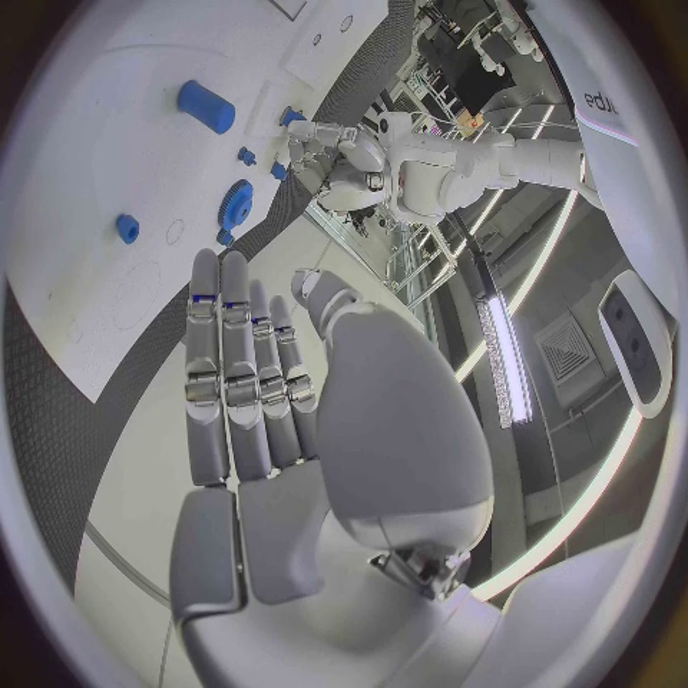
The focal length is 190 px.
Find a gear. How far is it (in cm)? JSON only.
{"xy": [235, 202], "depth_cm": 20.6}
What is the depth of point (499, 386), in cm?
51.0
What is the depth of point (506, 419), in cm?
46.1
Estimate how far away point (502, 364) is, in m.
0.516
